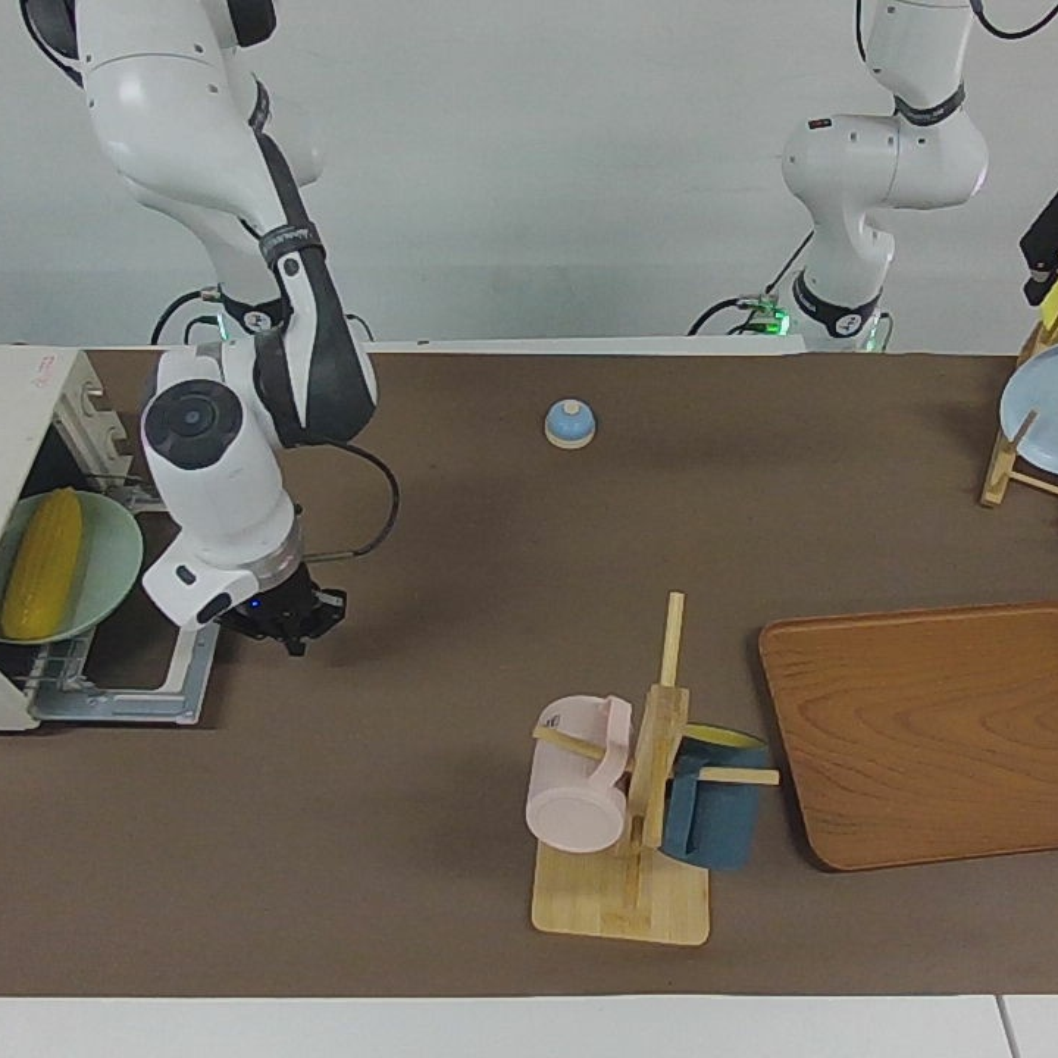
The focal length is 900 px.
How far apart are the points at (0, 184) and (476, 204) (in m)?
0.884
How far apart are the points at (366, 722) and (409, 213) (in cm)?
117.3
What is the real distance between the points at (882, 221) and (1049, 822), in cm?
77.1
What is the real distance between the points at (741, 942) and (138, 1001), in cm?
52.7
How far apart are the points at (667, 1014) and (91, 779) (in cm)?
58.8
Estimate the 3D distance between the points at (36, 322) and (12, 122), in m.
0.472
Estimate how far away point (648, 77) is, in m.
1.564
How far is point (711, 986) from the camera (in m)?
0.786
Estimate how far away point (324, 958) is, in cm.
79.8
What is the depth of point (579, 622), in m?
1.002
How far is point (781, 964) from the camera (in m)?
0.797
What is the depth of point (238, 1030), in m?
0.765
